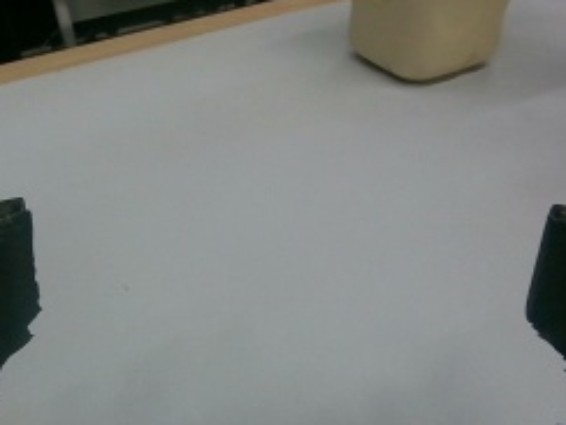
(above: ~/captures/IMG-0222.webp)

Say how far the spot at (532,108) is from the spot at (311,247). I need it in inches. around 7.3in
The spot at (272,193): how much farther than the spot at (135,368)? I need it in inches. around 3.1in
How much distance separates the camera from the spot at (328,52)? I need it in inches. around 15.4in
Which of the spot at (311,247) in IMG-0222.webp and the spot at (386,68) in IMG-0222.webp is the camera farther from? the spot at (386,68) in IMG-0222.webp
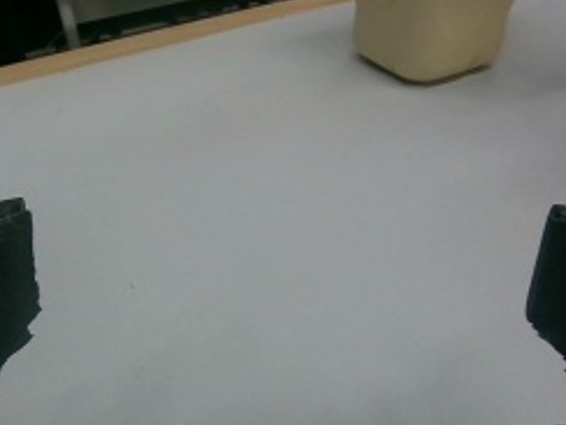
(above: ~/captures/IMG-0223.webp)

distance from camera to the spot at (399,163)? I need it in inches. around 10.9in
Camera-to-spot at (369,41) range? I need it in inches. around 14.1in
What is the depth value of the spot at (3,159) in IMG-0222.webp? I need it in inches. around 11.1in
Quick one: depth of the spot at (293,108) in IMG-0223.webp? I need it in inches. around 12.9in
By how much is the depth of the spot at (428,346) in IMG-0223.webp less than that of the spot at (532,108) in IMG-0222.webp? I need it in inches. 5.2in
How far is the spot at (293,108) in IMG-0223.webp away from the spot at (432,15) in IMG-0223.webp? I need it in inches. around 3.9in
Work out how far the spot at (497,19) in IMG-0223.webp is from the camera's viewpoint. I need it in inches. around 13.2in
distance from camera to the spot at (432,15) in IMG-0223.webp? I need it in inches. around 12.3in
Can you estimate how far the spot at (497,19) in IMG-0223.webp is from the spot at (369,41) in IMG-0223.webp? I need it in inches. around 3.2in
